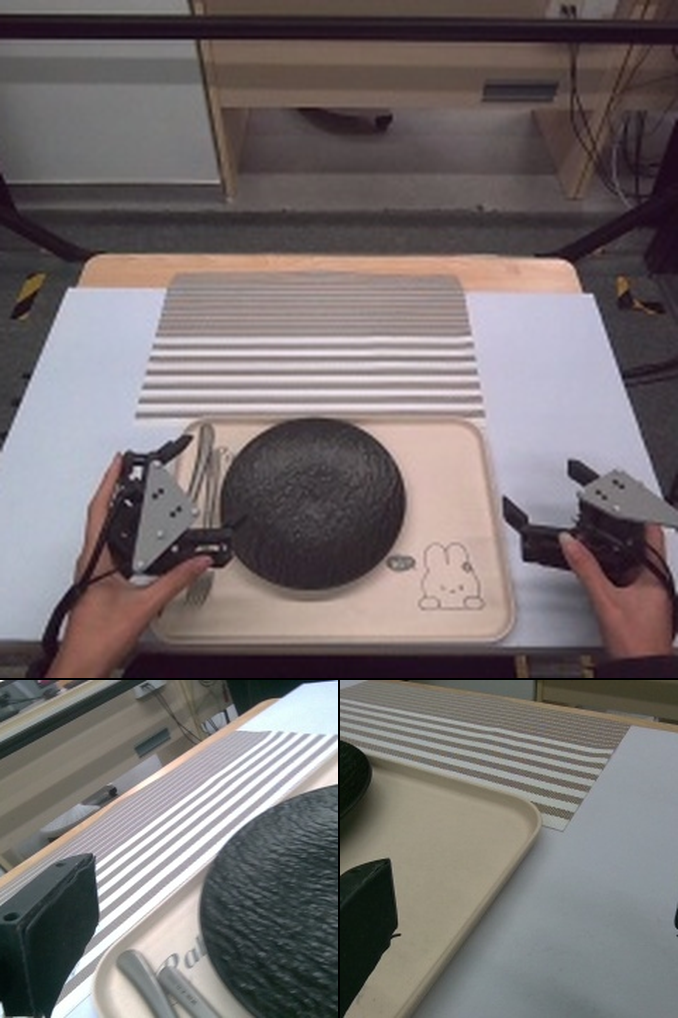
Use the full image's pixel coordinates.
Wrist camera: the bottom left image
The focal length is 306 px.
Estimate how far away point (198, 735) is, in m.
1.690
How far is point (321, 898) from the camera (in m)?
0.187
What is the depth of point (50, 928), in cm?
7.0
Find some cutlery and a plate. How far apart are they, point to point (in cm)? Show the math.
Cutlery: pixel (157, 988), depth ~ 19.4 cm
Plate: pixel (332, 855), depth ~ 21.1 cm
Offset across the image ~ 14.6 cm
Depth offset = 21.1 - 19.4 = 1.7 cm
Total distance = sqrt(offset across the image**2 + depth offset**2) = sqrt(14.6**2 + 1.7**2) = 14.7 cm
